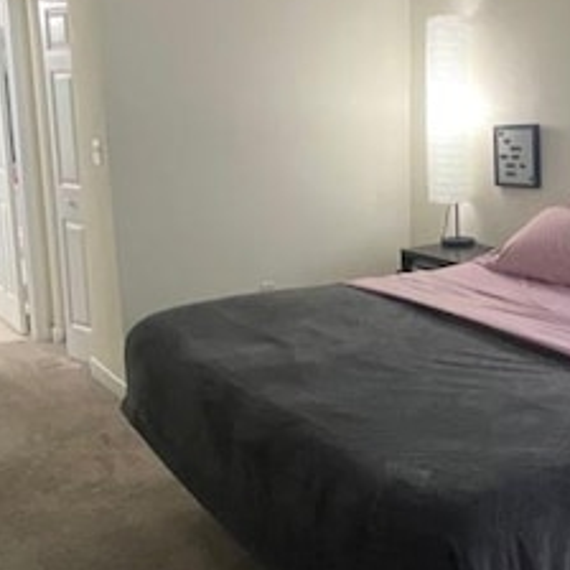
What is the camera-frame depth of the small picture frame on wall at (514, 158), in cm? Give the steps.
Opposite edges: (517, 123), (517, 192)
Physical size across the line of sight ≈ 32.2 cm
Apparent size = 192 - 123 = 69 px
Focal length ≈ 930 px
Depth = focal length * physical size / apparent size = 930 * 32.2 / 69 = 434.0 cm
